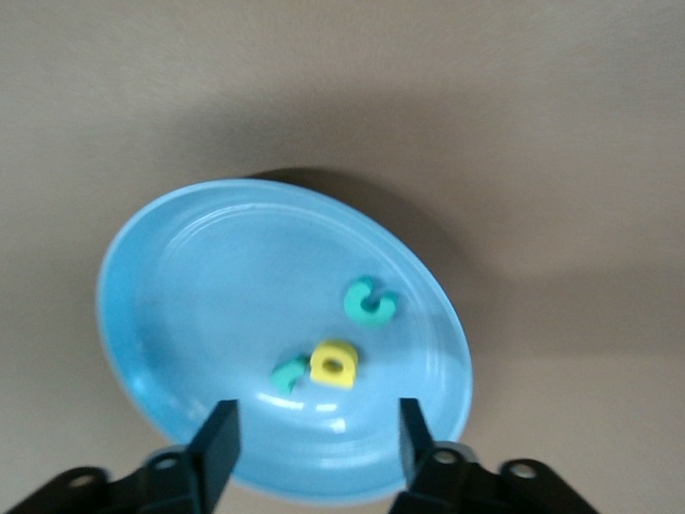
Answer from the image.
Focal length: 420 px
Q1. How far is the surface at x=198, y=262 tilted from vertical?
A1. 83°

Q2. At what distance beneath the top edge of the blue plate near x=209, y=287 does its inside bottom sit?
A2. 2.2 cm

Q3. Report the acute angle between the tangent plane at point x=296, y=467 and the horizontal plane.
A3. 29°

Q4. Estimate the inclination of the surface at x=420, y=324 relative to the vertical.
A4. 75°

